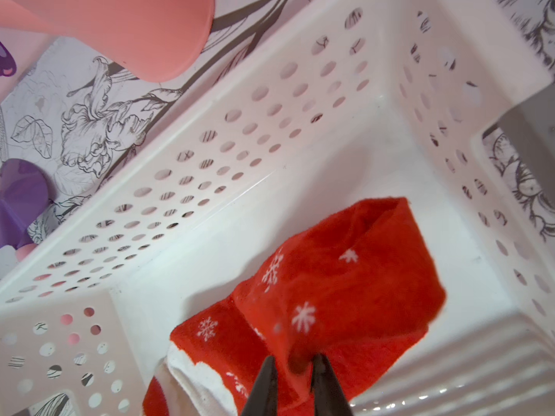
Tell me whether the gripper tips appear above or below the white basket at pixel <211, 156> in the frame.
Below.
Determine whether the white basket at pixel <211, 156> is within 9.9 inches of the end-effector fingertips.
Yes.
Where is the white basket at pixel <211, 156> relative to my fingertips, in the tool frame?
Left 1.8 inches, up 2.2 inches, forward 2.9 inches.
